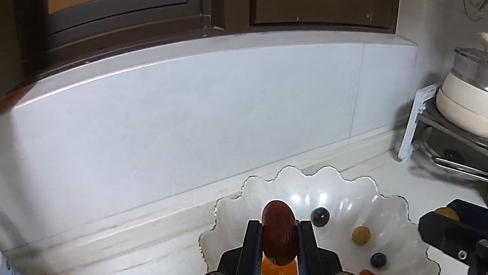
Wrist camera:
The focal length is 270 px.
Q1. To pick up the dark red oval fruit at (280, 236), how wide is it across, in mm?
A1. 16 millimetres

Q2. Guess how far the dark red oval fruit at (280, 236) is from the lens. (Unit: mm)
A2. 111 millimetres

